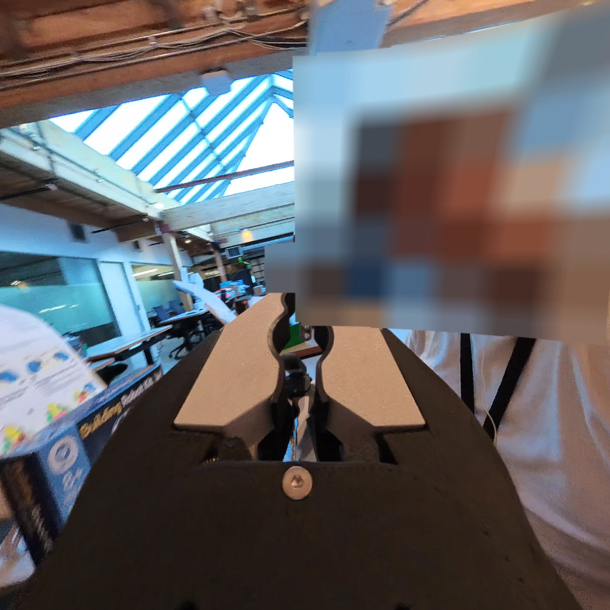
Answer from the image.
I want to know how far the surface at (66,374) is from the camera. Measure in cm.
57.9
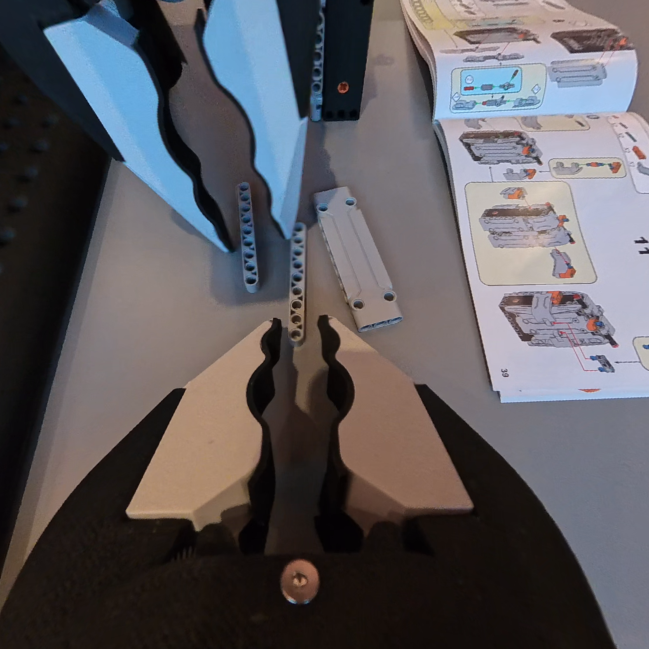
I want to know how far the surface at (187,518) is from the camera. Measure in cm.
5.9
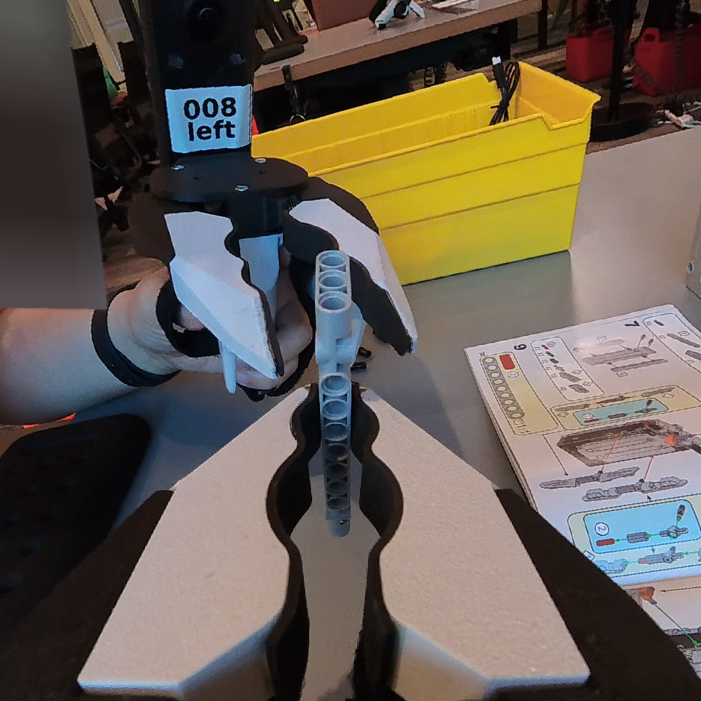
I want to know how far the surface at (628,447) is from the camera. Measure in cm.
21.4
